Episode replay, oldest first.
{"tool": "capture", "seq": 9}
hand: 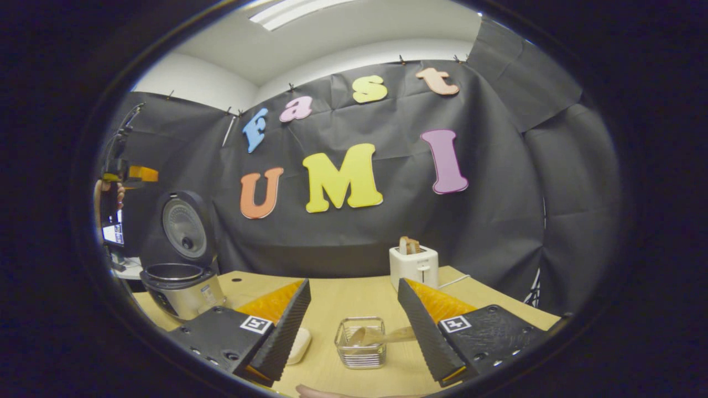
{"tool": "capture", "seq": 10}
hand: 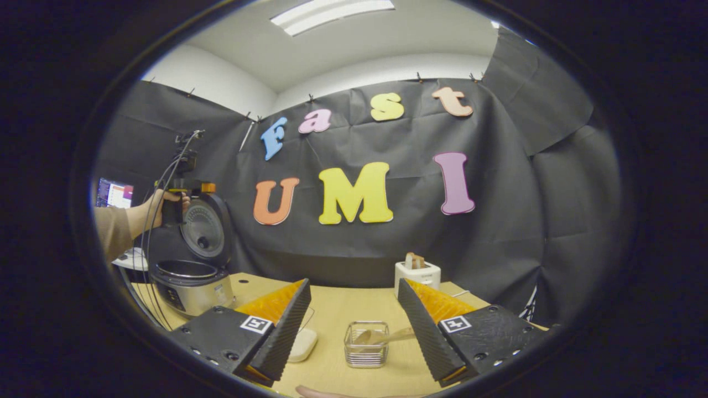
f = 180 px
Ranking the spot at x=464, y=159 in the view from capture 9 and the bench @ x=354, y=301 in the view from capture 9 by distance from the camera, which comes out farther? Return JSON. {"value": "spot at x=464, y=159 in the view from capture 9"}
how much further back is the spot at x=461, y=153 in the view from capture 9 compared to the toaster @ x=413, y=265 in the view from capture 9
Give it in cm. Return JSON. {"value_cm": 20.2}
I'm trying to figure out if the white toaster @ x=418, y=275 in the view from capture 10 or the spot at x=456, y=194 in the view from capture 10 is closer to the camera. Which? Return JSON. {"value": "white toaster @ x=418, y=275 in the view from capture 10"}
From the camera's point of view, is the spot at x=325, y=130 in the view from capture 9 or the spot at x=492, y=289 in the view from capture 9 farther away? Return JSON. {"value": "spot at x=325, y=130 in the view from capture 9"}
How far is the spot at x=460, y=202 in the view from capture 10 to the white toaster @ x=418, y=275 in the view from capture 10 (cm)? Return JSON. {"value_cm": 42.1}
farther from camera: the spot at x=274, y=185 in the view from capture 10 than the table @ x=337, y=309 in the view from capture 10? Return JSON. {"value": true}
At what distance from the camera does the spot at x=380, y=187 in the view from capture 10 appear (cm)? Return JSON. {"value_cm": 81.2}
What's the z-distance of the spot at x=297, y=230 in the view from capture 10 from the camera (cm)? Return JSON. {"value_cm": 86.9}
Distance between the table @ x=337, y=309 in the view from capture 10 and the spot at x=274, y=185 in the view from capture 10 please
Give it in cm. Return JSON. {"value_cm": 85.7}
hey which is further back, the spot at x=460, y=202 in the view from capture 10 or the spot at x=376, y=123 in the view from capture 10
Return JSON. {"value": "spot at x=376, y=123 in the view from capture 10"}
